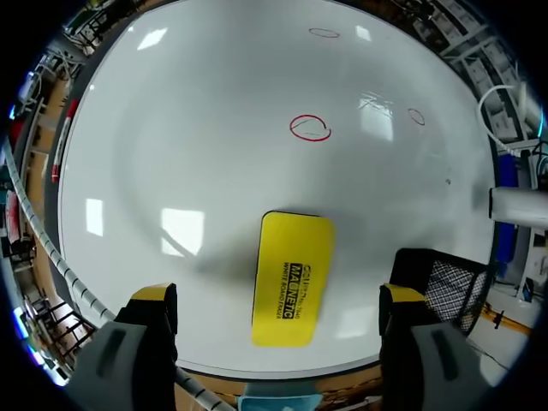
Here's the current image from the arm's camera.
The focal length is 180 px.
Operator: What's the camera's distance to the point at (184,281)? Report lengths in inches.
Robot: 5.3
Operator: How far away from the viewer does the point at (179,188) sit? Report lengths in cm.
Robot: 13.3
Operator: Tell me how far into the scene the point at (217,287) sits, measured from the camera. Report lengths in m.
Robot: 0.137
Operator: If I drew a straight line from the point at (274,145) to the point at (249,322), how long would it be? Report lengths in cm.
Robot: 15.7
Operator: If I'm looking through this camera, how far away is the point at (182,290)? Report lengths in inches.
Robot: 5.3
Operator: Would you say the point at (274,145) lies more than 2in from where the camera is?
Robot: yes
